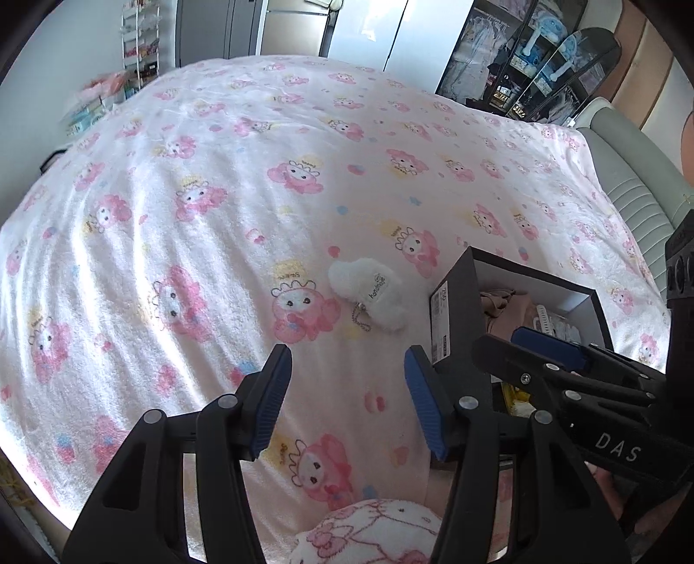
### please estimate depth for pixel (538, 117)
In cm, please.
134.8

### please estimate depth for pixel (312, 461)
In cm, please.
21.1

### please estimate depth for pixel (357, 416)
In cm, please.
24.7

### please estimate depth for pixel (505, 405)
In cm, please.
23.8

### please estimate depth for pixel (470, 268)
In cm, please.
26.6

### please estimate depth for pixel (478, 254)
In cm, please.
28.3

